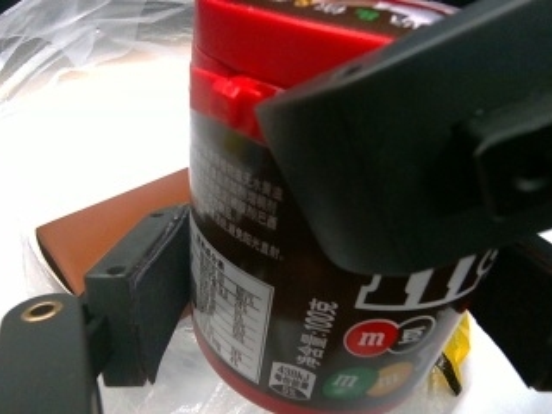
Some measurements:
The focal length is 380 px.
Operator: Estimate the distance from the camera to the spot at pixel <116, 269>. In inches, please.
Robot: Somewhere near 3.1in.
Operator: Estimate the distance from the camera to the red lid at <283, 40>. In inches, please.
Robot: I'd estimate 1.5in.
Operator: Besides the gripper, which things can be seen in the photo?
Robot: A candy container, a brown object, clear plastic and something yellow.
Operator: distance from camera to the spot at pixel <521, 318> in inches?
Robot: 3.2in or so.
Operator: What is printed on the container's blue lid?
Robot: The lid isn't blue; it is red, with some small writing and coloured shapes on top.
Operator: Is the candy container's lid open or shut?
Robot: The lid is shut.
Operator: Figure out whether the spot at pixel <78, 261> or the spot at pixel <149, 235> is nearer the camera.
Robot: Should be the spot at pixel <149, 235>.
